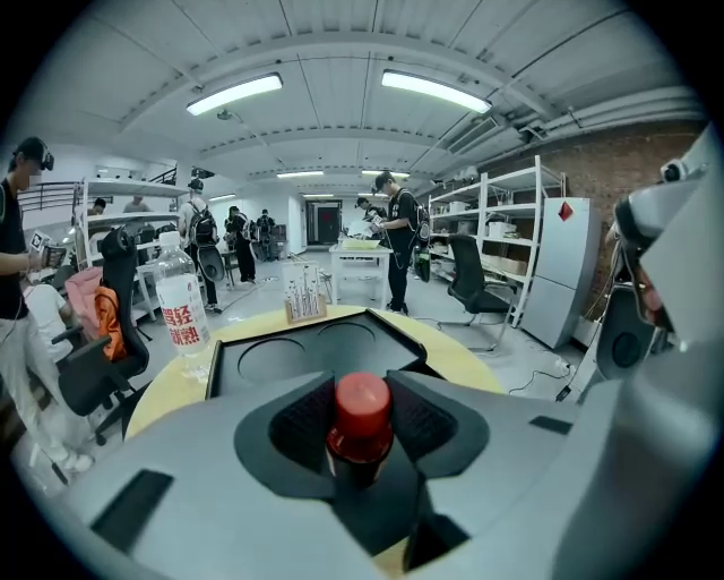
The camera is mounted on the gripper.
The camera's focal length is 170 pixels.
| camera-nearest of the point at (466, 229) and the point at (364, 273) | The point at (364, 273). |
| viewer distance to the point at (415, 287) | 3.05 m. |
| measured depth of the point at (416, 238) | 1.69 m. |
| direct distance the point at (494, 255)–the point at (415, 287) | 1.59 m. |
